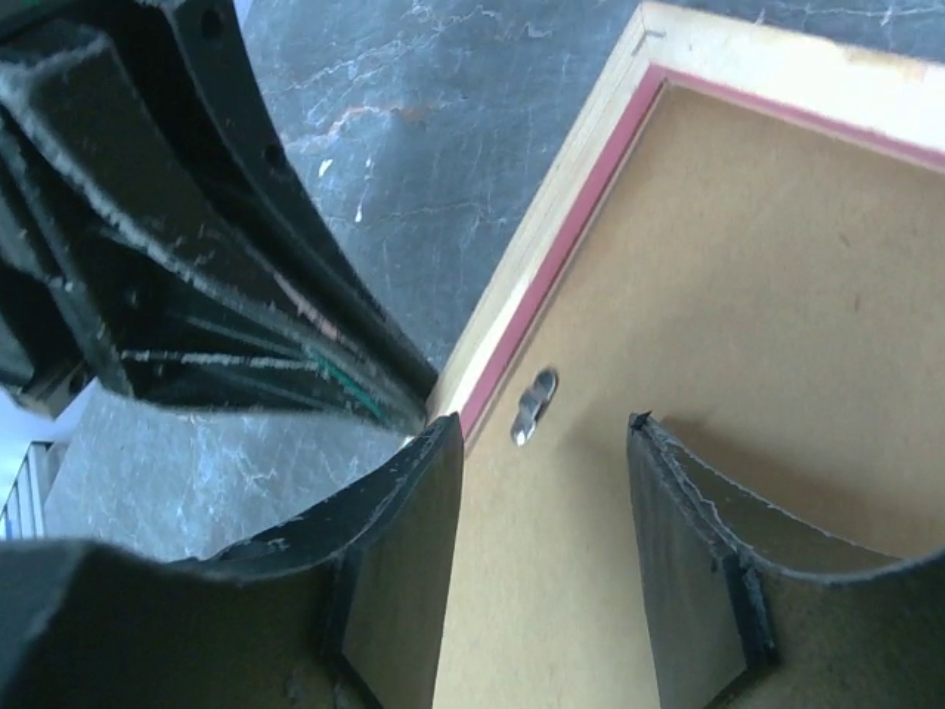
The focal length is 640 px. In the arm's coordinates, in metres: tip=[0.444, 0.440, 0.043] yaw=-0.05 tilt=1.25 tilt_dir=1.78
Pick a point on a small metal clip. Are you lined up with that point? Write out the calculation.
Small metal clip: at (533, 402)
Going straight down, the gripper lands at: (590, 437)
Gap right in the picture ≈ -0.018 m
Gap up in the picture ≈ 0.011 m
Picture right, in the arm's axes = (cos(yaw), sin(yaw)) = (cos(-0.05), sin(-0.05)) = (0.999, -0.050)
Picture up, in the arm's axes = (-sin(yaw), cos(yaw)) = (0.050, 0.999)
Move = gap right * picture right + gap up * picture up = -0.018 * (0.999, -0.050) + 0.011 * (0.050, 0.999) = (-0.017, 0.012) m
New position = tip + move = (0.444, 0.440) + (-0.017, 0.012) = (0.427, 0.452) m
Distance to move = sqrt((-0.017)^2 + 0.012^2) = 0.021 m
Lined up (within 0.02 m)? 0.021 >= 0.02, so no
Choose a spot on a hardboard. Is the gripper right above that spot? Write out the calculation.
Hardboard: at (895, 338)
Going straight down, the gripper lands at: (590, 437)
Gap right in the picture ≈ 0.073 m
Gap up in the picture ≈ 0.013 m
Picture right, in the arm's axes = (cos(yaw), sin(yaw)) = (cos(-0.05), sin(-0.05)) = (0.999, -0.050)
Picture up, in the arm's axes = (-sin(yaw), cos(yaw)) = (0.050, 0.999)
Move = gap right * picture right + gap up * picture up = 0.073 * (0.999, -0.050) + 0.013 * (0.050, 0.999) = (0.074, 0.009) m
New position = tip + move = (0.444, 0.440) + (0.074, 0.009) = (0.518, 0.449) m
Distance to move = sqrt(0.074^2 + 0.009^2) = 0.075 m
Lined up (within 0.02 m)? 0.075 >= 0.02, so no
